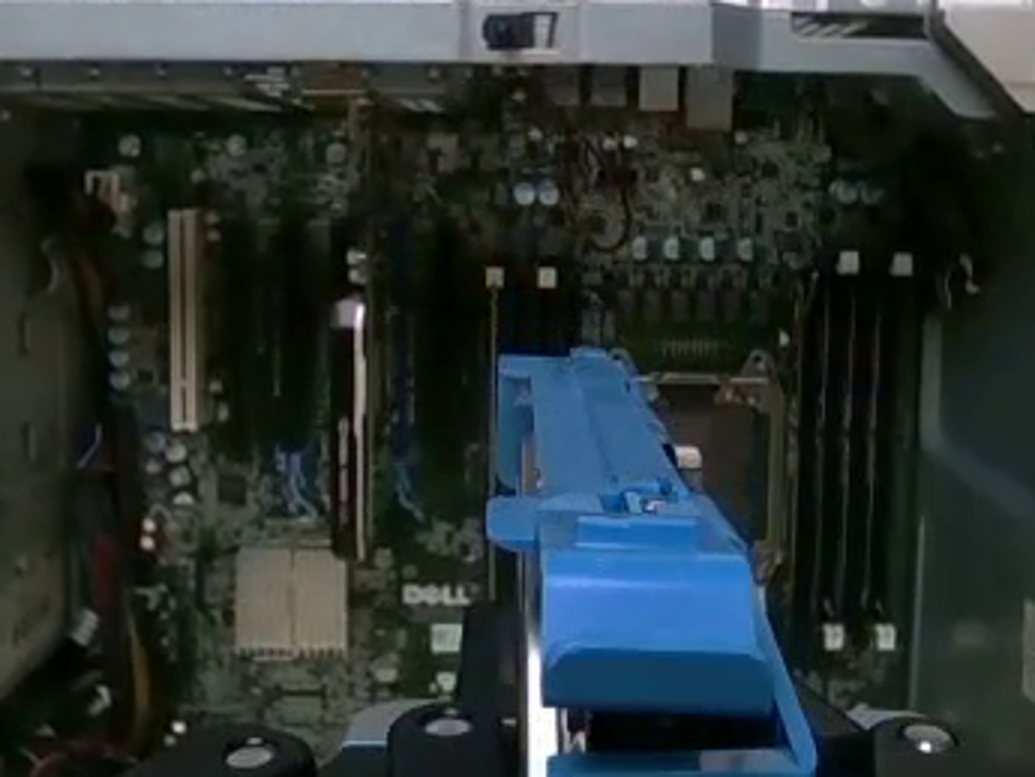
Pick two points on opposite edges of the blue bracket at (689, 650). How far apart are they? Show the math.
Real size ≈ 2.3 cm
Edges: (541, 674), (772, 637)
Size in the image = √((772 − 541)² + (674 − 637)²) = 234 px
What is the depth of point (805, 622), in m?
0.48
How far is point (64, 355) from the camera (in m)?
0.45
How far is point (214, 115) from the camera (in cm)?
46.7
